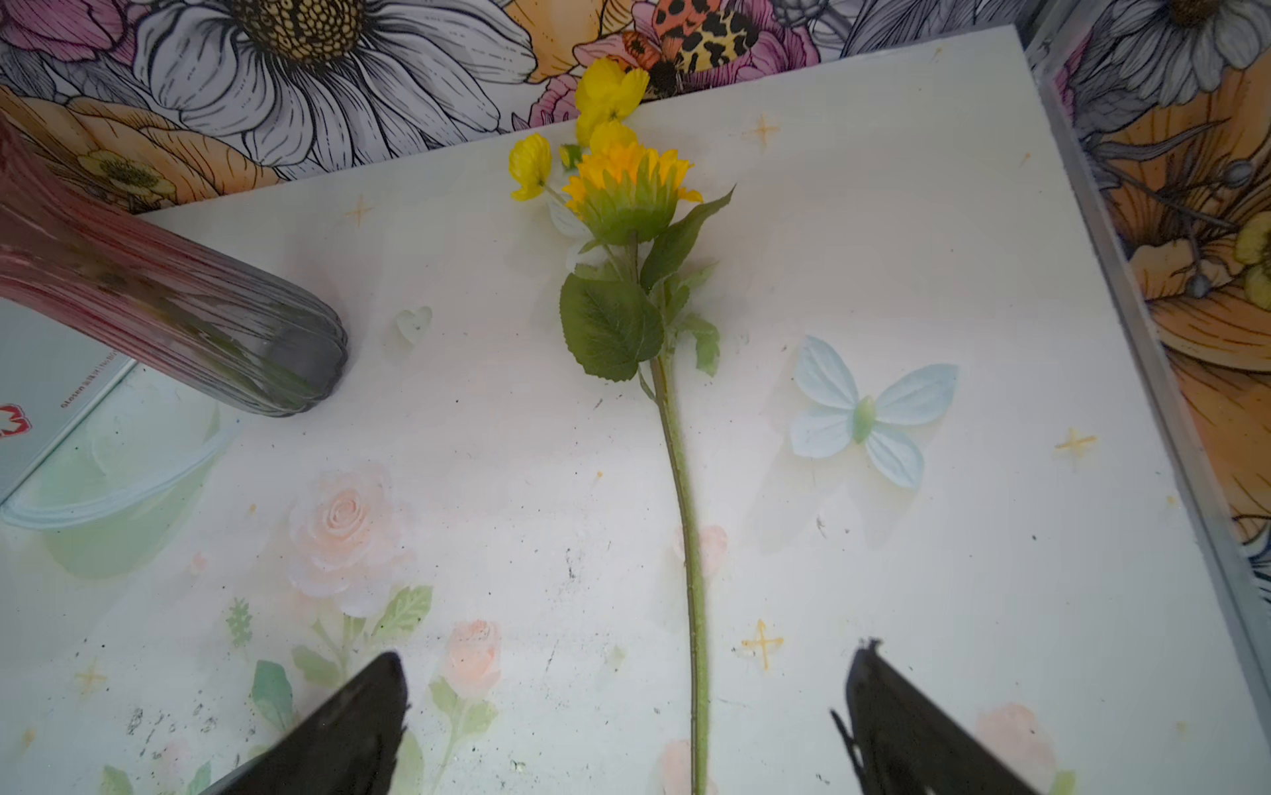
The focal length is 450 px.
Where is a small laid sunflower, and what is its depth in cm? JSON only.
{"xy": [624, 191], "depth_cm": 29.5}
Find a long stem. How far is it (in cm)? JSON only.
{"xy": [664, 387], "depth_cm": 33.0}
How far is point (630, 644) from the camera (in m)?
0.30
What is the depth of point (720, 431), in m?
0.32
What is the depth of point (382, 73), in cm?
37.5
